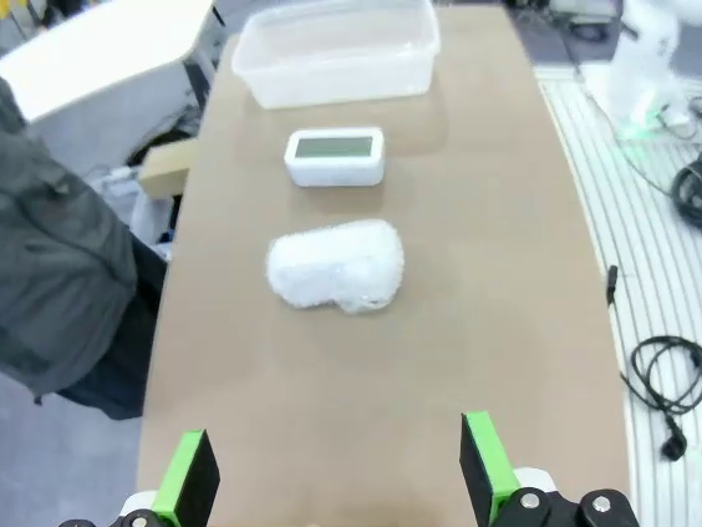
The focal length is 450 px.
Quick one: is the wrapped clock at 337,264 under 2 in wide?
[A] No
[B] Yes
A
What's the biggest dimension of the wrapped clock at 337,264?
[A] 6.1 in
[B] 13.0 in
A
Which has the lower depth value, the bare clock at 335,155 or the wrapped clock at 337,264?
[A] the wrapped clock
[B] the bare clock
A
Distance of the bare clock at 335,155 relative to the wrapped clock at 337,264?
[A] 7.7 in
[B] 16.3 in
A
